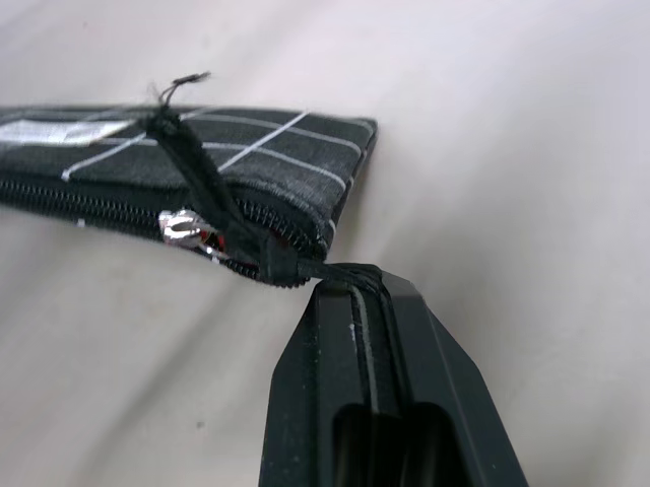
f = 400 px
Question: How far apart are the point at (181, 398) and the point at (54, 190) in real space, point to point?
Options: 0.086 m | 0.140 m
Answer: 0.086 m

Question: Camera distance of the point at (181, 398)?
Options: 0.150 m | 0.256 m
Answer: 0.150 m

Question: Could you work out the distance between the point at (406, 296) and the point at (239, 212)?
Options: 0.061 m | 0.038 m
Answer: 0.038 m

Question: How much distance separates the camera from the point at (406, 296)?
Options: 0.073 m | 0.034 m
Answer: 0.073 m

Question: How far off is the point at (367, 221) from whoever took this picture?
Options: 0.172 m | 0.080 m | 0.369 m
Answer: 0.172 m

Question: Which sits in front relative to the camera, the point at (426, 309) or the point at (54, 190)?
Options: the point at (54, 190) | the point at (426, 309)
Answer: the point at (426, 309)

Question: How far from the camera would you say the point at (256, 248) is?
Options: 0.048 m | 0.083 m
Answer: 0.083 m

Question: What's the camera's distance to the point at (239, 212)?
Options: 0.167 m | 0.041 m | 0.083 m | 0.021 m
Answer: 0.083 m

